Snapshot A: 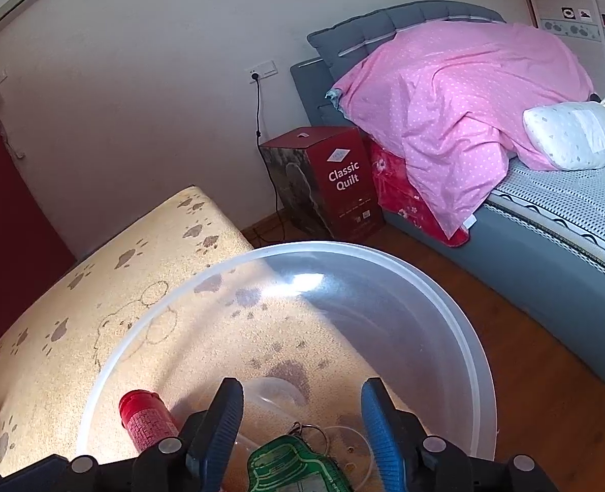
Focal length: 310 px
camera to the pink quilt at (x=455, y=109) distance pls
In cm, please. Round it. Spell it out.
eighty centimetres
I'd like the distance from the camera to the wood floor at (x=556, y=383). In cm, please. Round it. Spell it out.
sixty-one centimetres
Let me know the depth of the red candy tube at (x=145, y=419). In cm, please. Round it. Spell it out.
thirteen centimetres
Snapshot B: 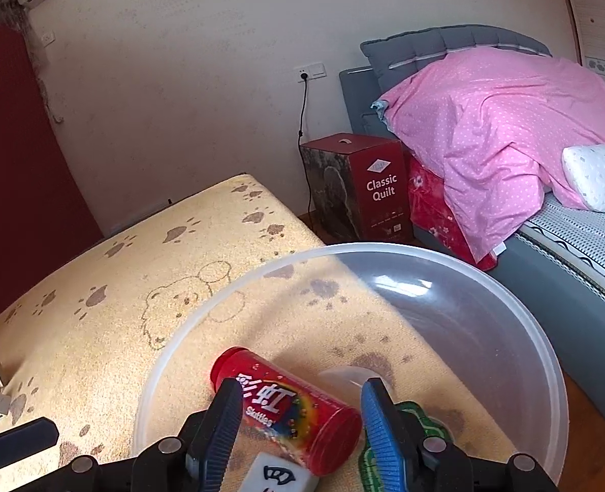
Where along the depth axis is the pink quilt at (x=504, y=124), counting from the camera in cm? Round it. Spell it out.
seventy-seven centimetres
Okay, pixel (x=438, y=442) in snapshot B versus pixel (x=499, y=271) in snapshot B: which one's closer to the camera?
pixel (x=438, y=442) in snapshot B
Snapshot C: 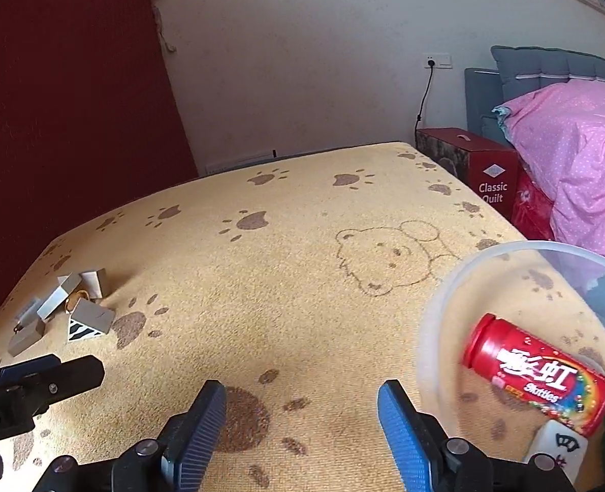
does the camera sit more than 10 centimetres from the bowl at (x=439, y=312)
yes
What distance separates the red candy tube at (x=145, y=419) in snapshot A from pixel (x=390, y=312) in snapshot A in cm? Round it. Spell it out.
fourteen centimetres
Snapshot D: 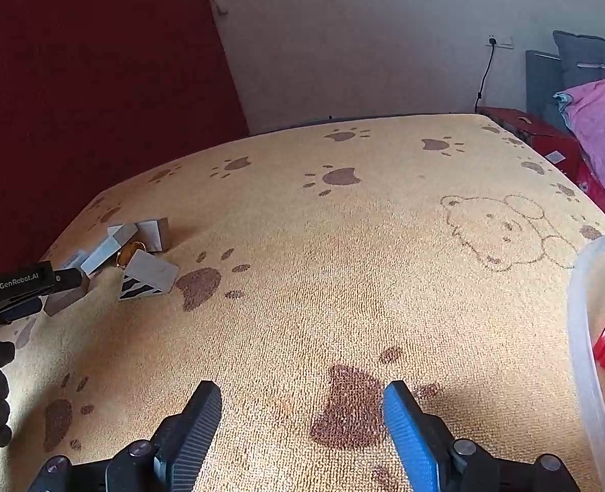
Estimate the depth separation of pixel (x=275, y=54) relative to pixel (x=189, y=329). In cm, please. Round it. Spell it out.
one hundred twenty centimetres
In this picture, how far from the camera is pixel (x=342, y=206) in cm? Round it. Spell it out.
twenty-seven centimetres
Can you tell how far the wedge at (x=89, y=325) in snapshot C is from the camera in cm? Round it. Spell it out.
twenty-three centimetres
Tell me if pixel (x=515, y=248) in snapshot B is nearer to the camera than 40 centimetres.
no
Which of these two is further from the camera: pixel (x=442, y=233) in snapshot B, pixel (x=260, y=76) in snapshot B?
pixel (x=260, y=76) in snapshot B
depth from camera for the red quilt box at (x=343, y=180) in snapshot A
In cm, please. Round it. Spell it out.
one hundred thirty-two centimetres
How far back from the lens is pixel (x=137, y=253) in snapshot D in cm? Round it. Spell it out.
twenty-three centimetres
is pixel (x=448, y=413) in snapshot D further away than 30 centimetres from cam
no
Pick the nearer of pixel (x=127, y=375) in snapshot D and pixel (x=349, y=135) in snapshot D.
pixel (x=127, y=375) in snapshot D
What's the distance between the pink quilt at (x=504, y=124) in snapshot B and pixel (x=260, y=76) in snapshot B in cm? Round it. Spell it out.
one hundred twenty-one centimetres
